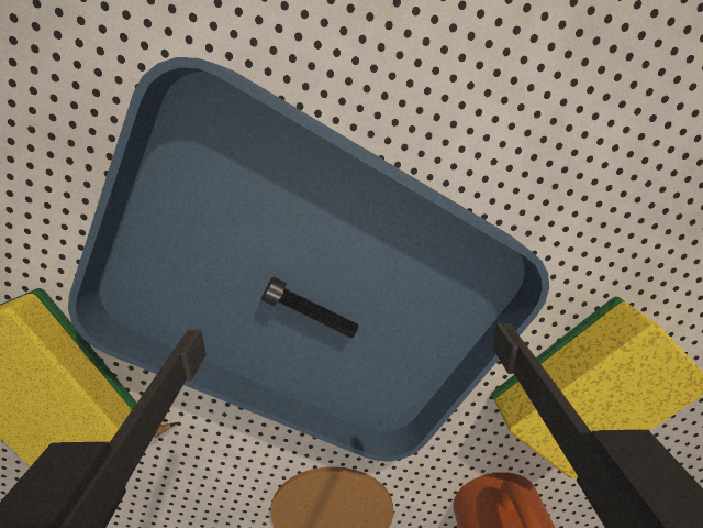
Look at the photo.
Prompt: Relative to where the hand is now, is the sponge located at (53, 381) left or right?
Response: left

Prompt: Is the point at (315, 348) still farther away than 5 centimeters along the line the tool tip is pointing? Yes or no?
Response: Yes.

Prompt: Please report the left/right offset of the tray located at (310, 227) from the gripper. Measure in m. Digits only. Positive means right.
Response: -0.021

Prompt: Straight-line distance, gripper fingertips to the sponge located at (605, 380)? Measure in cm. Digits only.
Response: 17.6

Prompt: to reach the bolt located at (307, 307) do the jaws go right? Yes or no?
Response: No.

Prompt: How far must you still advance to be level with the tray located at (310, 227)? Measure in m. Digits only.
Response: 0.091

